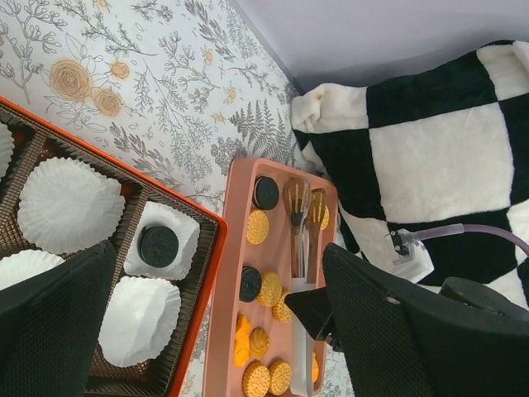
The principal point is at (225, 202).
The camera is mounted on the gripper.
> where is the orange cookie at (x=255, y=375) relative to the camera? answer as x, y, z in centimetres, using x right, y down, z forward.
[4.1, 23.4, 47.7]
